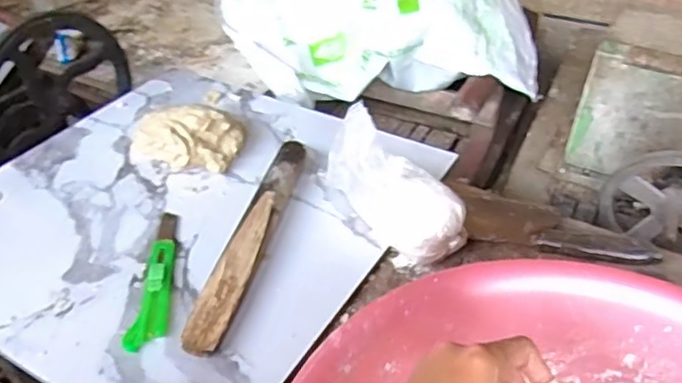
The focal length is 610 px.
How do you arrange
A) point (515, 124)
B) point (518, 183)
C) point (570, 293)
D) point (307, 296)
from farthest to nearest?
point (515, 124) > point (518, 183) > point (307, 296) > point (570, 293)

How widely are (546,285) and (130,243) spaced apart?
433 millimetres

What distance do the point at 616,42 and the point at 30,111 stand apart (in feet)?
2.85

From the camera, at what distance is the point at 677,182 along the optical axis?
3.096 ft

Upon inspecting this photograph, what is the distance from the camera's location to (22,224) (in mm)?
695

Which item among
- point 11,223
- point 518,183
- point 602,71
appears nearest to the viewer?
point 11,223

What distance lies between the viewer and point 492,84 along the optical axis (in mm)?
1251

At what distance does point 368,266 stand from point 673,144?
0.60 meters

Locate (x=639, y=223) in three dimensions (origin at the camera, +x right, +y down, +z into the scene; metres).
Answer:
(0.468, 0.050, 0.961)

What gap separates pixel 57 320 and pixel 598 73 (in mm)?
821

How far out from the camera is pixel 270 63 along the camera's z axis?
1.33 m

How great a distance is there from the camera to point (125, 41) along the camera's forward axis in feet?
4.99

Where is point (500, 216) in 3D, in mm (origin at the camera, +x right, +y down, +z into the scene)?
(183, 29, 708)

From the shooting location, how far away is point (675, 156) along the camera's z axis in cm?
86.8

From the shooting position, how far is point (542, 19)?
5.306ft

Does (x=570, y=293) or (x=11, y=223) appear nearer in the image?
(x=570, y=293)

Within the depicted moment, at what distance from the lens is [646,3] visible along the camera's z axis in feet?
5.22

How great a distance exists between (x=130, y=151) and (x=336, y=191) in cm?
28.8

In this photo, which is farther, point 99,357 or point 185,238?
point 185,238

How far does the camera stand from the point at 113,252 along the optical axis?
2.160ft

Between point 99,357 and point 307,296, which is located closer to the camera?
point 99,357

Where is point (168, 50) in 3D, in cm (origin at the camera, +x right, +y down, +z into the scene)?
(-42.1, -34.3, 149.5)

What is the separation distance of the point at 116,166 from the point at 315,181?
258 millimetres
